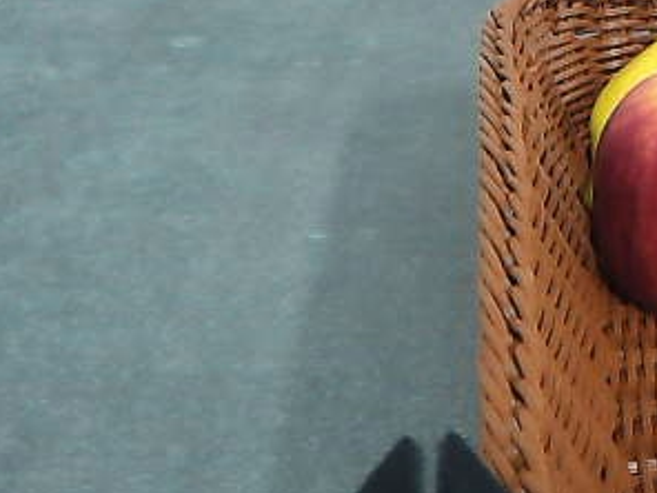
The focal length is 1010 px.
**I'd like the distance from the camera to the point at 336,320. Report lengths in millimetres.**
About 334 millimetres.

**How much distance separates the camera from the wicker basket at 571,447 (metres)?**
About 0.220 metres.

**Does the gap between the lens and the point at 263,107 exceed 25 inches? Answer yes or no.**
No.

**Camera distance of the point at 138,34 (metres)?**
About 0.559 metres.

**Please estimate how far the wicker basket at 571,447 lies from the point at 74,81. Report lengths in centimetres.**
About 36.2 centimetres.

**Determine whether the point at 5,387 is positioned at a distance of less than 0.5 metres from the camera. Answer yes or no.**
Yes.

